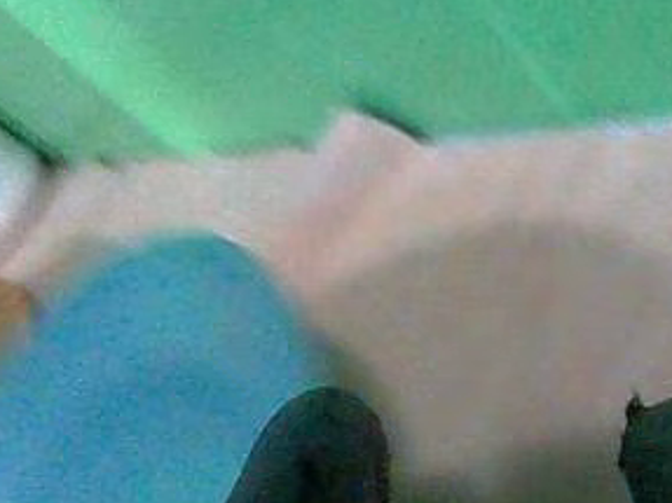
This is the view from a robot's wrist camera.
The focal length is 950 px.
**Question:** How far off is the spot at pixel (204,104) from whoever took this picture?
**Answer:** The camera is 36.4 centimeters from the spot at pixel (204,104).

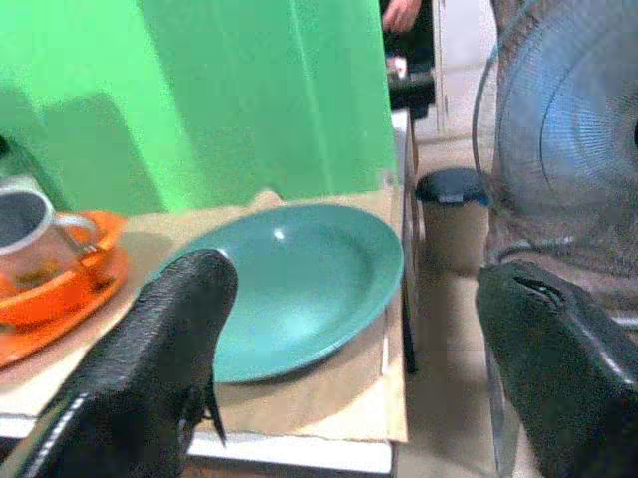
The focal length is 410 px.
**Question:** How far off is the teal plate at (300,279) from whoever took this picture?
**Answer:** The camera is 36.3 centimeters from the teal plate at (300,279).

